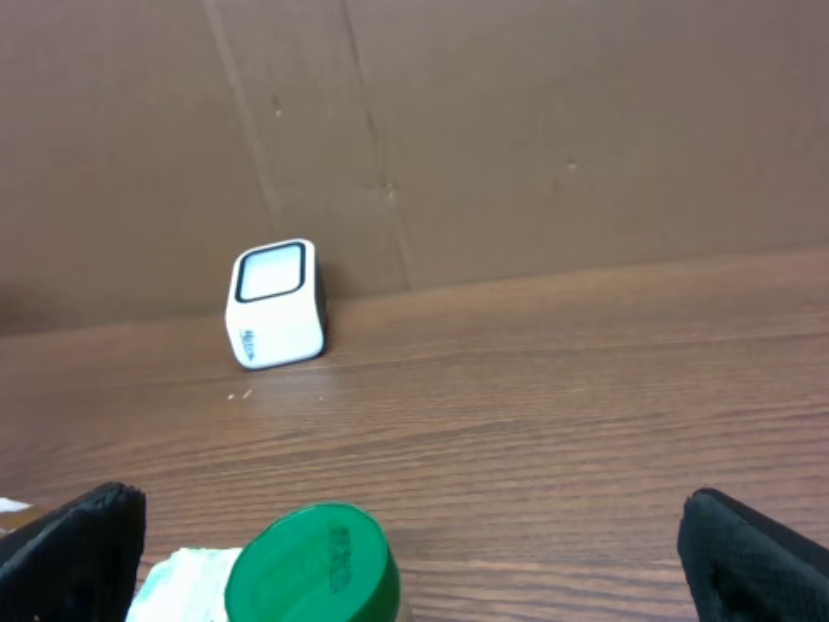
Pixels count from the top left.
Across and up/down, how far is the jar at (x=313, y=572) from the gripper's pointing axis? 4.0 centimetres left, then 11.2 centimetres down
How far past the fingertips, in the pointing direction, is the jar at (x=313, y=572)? Around 8.2 centimetres
